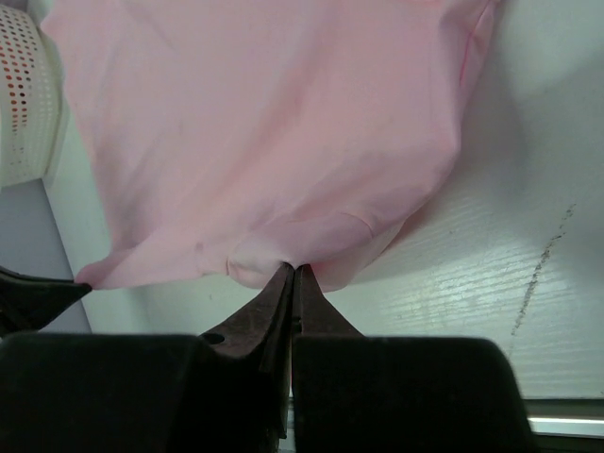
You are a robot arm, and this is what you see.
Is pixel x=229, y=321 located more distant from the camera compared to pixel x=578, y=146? no
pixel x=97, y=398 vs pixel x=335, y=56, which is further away Farther: pixel x=335, y=56
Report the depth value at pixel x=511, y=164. Approximately 16.8 cm.
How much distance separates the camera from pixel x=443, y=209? 19.5 cm.
